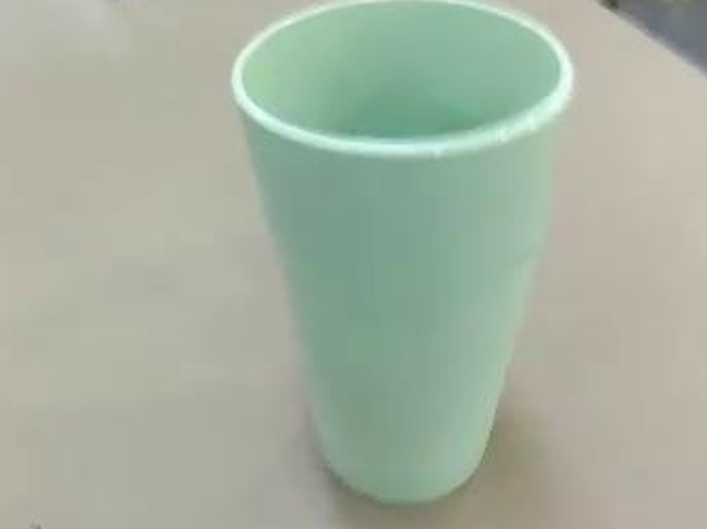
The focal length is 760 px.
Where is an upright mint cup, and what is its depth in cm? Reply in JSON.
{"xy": [404, 256], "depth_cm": 17.4}
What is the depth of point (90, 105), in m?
0.523
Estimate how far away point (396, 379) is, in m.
0.212
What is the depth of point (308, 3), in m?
0.594
